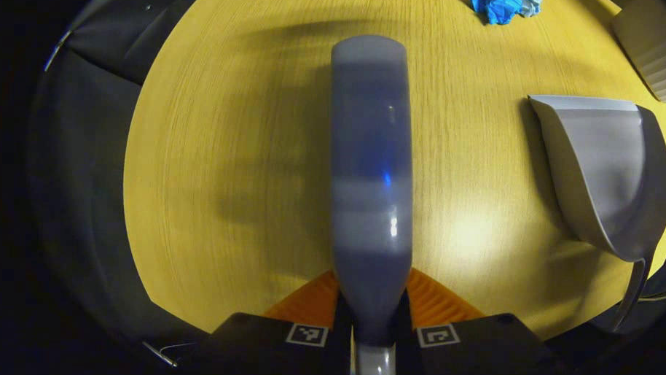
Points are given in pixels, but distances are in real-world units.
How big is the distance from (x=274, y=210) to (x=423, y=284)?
4.14 inches

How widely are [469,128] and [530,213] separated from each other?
84 mm

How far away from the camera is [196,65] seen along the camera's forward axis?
0.551 ft

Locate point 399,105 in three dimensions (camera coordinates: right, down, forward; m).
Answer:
(0.030, -0.043, 0.098)

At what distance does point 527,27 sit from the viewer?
0.344ft

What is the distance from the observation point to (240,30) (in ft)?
0.518

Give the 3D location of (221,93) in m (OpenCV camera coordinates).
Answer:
(-0.094, -0.081, 0.161)

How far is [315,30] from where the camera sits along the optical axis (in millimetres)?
144

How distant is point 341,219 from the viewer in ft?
0.337

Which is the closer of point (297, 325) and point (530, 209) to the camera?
point (297, 325)

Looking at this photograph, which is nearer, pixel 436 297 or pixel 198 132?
pixel 436 297

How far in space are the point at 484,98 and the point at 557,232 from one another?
13.2cm

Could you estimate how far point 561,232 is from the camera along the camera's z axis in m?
0.112

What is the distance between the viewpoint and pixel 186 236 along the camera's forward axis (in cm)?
17.0

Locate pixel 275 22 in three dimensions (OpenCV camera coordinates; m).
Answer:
(-0.059, -0.157, 0.151)

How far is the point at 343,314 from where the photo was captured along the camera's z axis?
9.3 centimetres

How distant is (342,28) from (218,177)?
0.159 m

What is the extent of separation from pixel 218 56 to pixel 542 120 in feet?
0.886

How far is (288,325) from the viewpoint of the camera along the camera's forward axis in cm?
7.7

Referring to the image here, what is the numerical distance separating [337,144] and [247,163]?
0.271 feet

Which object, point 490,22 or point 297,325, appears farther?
point 490,22
